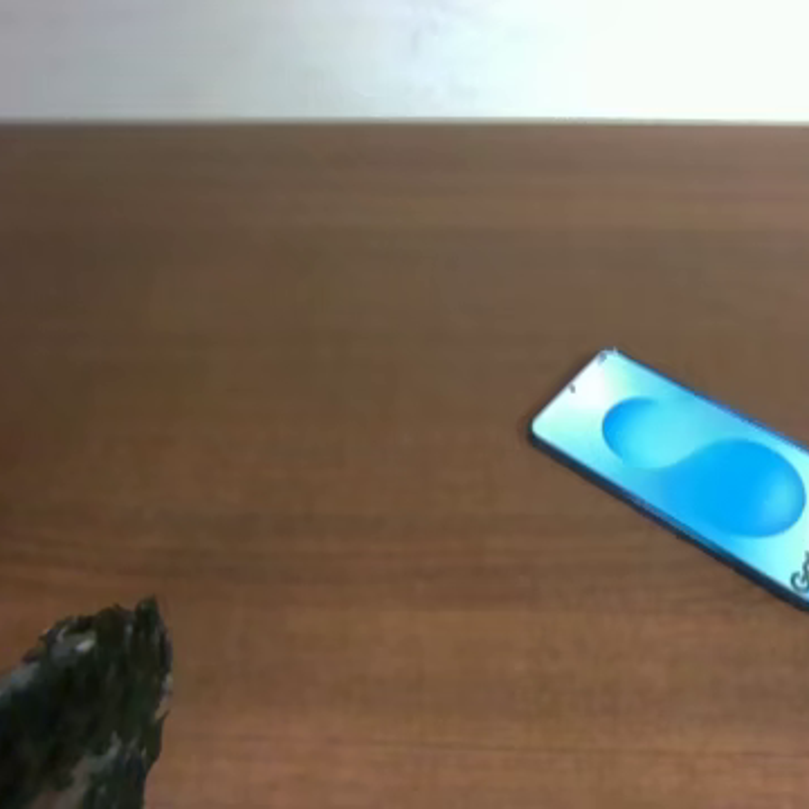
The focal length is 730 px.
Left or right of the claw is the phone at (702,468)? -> right
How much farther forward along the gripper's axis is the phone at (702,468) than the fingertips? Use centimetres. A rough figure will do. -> 23
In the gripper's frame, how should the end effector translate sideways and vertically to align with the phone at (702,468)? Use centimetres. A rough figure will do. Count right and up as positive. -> 9, -11
